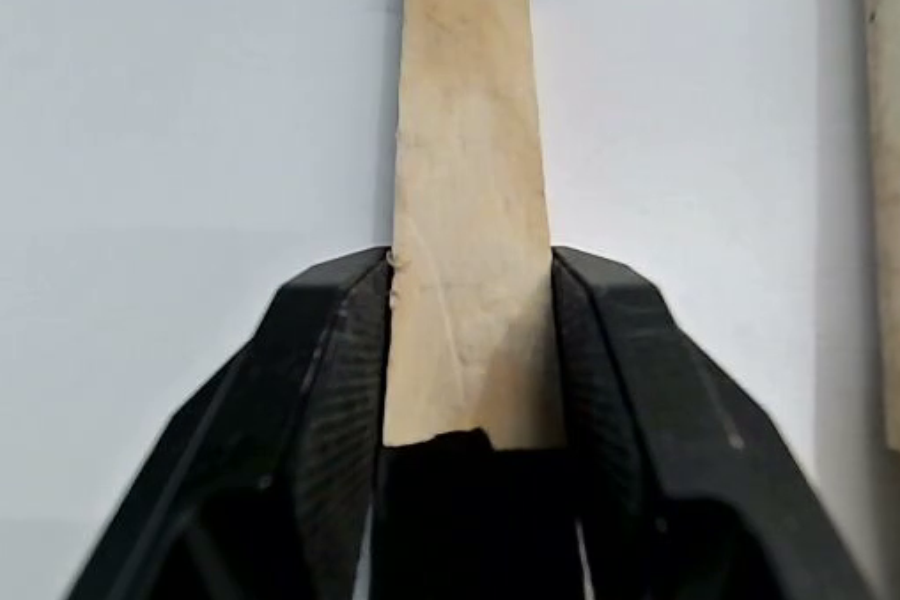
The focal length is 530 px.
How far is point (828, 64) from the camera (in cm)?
12.0
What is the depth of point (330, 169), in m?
0.11
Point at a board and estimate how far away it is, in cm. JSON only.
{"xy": [473, 358], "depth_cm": 8.3}
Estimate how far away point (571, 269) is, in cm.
8.1
